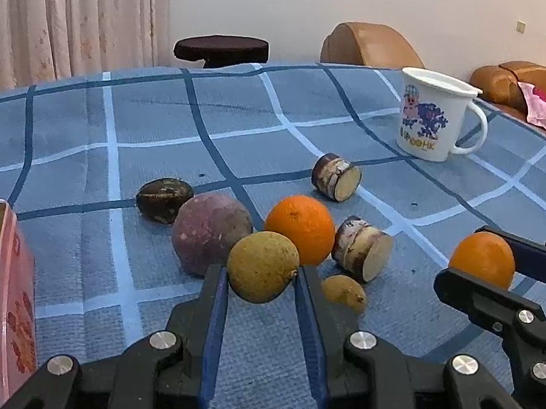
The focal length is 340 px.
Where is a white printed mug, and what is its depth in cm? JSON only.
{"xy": [433, 122], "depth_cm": 35.2}
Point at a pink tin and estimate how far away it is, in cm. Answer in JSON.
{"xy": [13, 294], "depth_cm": 14.2}
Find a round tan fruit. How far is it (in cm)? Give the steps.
Location: (263, 267)
Endpoints: (239, 296), (283, 235)
Size in pixels = √((283 − 239)² + (296 − 235)²) = 75 px
True size ≈ 2.7 cm
Depth = focal length × true size ÷ size in pixels = 340 × 2.7 ÷ 75 = 12.2 cm
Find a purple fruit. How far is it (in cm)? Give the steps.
Location: (210, 233)
Endpoints: (179, 263), (234, 198)
Size in pixels = √((234 − 179)² + (263 − 198)²) = 85 px
True size ≈ 5.0 cm
Depth = focal length × true size ÷ size in pixels = 340 × 5.0 ÷ 85 = 20.0 cm
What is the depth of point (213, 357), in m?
0.080
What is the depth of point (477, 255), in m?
0.133
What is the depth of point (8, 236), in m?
0.163
